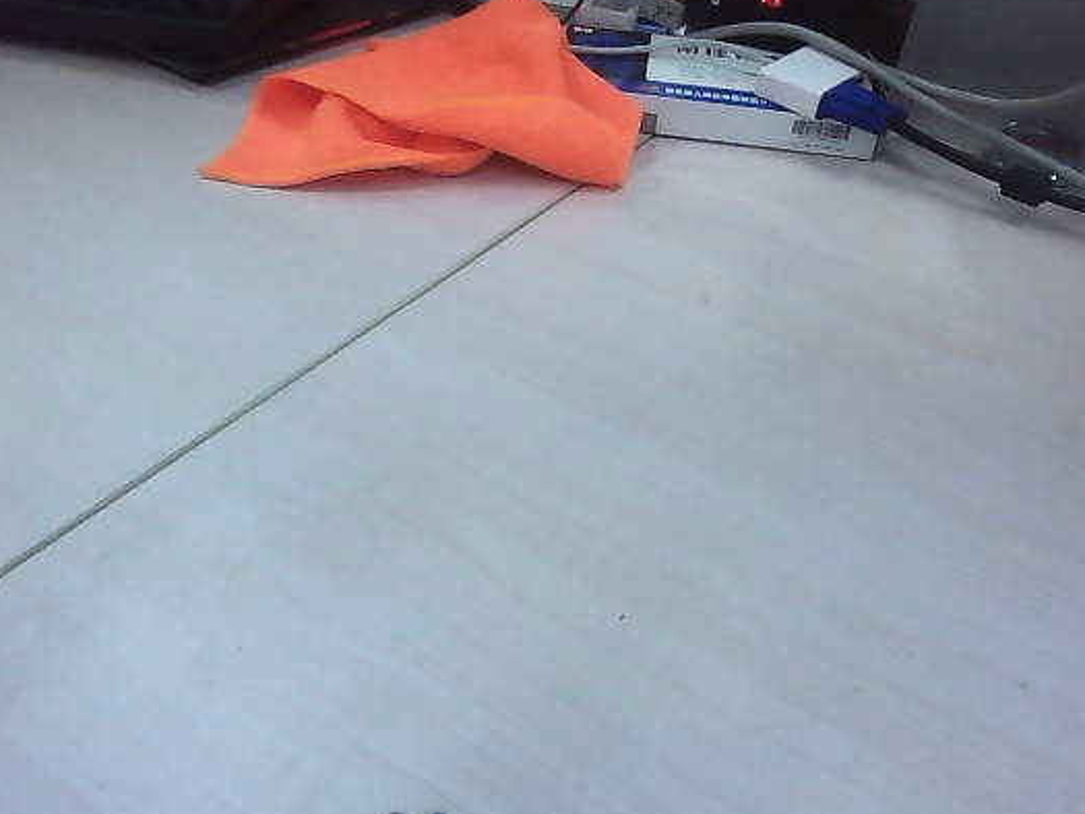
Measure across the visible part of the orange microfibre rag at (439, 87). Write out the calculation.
Actual size ≈ 19.4 cm
Edges: (259, 87), (612, 87)
Size in pixels = 612 − 259 = 353 px
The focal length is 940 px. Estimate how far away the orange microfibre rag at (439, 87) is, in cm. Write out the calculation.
Depth = focal length × actual size / size in pixels = 940 × 19.4 / 353 = 51.7 cm
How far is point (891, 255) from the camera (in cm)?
46.0
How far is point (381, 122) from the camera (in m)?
0.484
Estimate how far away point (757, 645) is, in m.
0.287
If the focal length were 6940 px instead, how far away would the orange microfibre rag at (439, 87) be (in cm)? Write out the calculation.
Depth = focal length × actual size / size in pixels = 6940 × 19.4 / 353 = 381.4 cm
